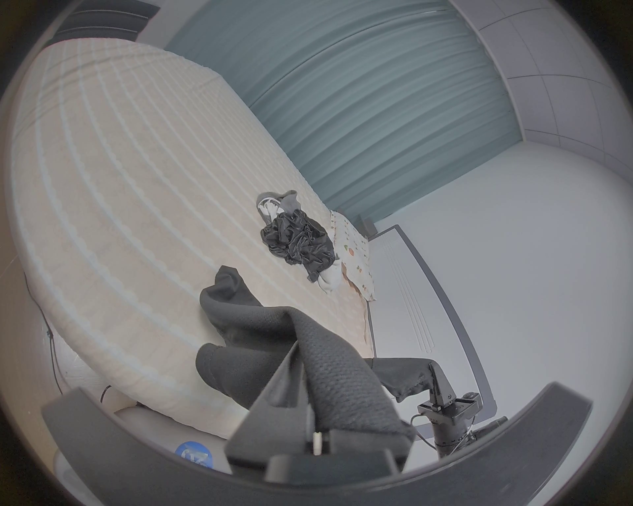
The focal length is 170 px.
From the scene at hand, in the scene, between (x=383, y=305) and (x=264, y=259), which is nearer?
(x=264, y=259)

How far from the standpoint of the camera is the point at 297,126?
134.6 cm

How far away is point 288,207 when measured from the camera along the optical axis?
1.924 ft

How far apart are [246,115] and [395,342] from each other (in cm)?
161.4

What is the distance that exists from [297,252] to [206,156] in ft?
1.43

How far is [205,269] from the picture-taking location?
309 millimetres

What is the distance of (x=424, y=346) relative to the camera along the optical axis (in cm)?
62.5

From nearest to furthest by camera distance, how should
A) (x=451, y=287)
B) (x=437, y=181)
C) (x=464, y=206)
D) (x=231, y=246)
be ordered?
(x=231, y=246)
(x=451, y=287)
(x=464, y=206)
(x=437, y=181)

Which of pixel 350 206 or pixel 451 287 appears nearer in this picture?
pixel 451 287

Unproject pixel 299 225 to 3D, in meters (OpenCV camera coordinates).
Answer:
(-0.053, -0.092, 0.563)

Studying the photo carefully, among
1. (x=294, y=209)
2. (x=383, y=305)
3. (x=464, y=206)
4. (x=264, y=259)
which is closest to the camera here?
(x=264, y=259)

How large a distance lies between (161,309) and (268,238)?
342 millimetres

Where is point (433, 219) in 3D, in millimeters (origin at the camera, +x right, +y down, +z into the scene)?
(979, -273, 1231)

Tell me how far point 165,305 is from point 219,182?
1.244 ft

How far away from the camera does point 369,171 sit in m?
1.53

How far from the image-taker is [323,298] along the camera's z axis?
656 mm

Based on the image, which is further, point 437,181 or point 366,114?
point 437,181

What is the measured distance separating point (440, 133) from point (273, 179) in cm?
166.7

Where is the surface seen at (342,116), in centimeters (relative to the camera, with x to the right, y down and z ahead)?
(24.2, -121.5, 126.6)

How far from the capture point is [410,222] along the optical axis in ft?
4.62

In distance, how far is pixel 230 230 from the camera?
414 millimetres

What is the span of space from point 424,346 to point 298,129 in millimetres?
1837

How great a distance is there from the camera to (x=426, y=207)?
1411mm
